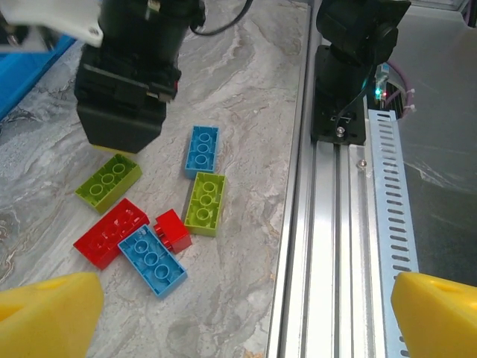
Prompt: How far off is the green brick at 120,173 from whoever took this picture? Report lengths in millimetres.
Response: 312 millimetres.

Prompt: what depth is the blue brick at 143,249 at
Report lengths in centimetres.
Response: 28.0 centimetres.

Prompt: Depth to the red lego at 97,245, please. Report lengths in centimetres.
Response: 27.2 centimetres.

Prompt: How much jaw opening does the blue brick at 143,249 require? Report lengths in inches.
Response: 1.3 inches.

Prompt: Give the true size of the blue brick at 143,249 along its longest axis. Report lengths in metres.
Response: 0.065 metres.

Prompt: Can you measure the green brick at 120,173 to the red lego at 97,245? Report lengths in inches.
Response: 3.1 inches.

